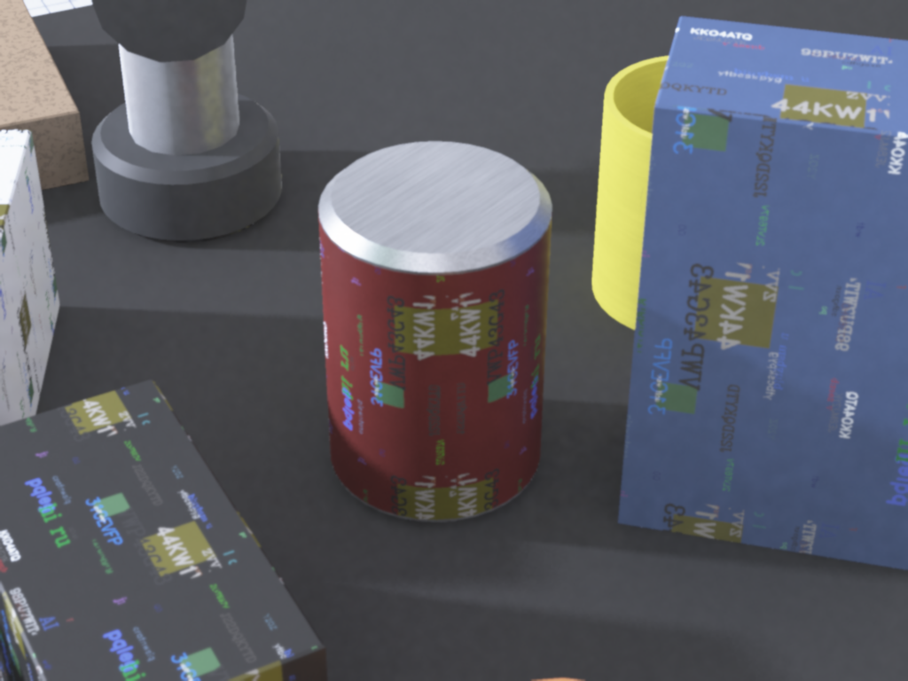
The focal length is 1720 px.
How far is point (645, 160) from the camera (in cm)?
62.6
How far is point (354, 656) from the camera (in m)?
0.535
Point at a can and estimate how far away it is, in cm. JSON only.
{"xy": [434, 327], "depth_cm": 52.9}
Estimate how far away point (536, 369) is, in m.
0.566
